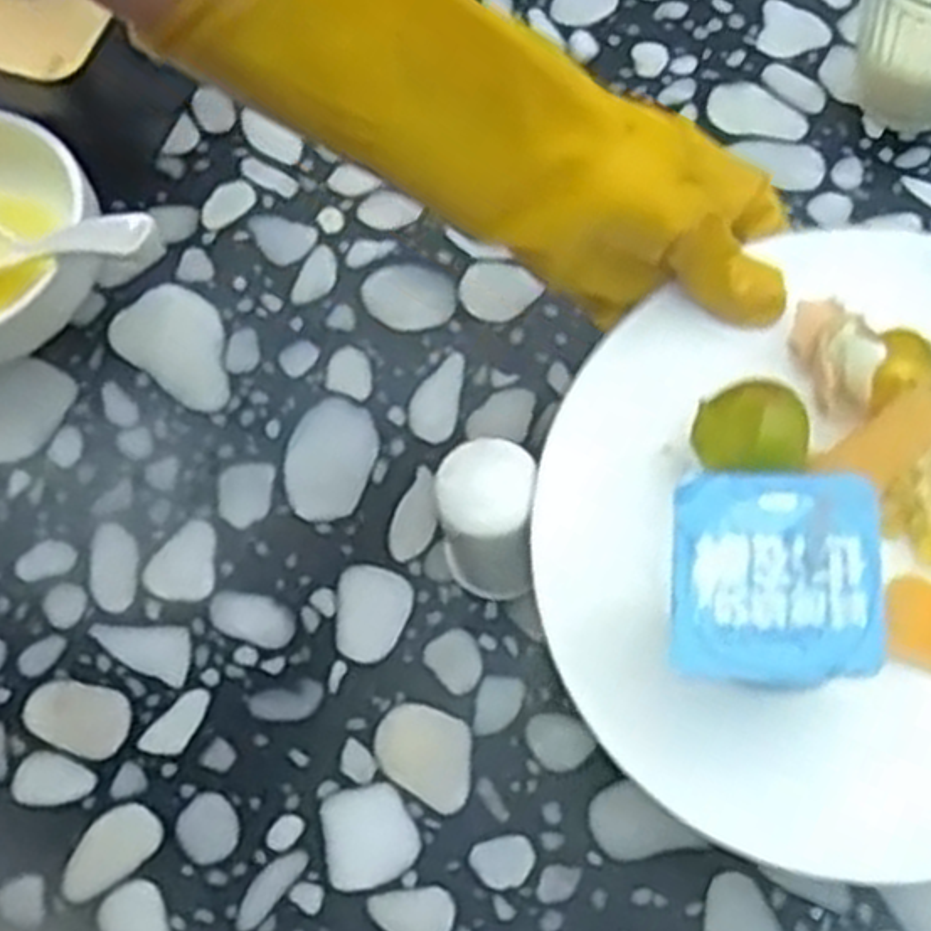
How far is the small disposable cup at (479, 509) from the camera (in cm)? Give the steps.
Endpoints: (487, 438), (479, 597)
Physical size ≈ 6.1 cm
Apparent size = √((487 − 479)² + (597 − 438)²) = 159 px
Focal length ≈ 1300 px
Depth = focal length × physical size ÷ apparent size = 1300 × 6.1 ÷ 159 = 49.9 cm
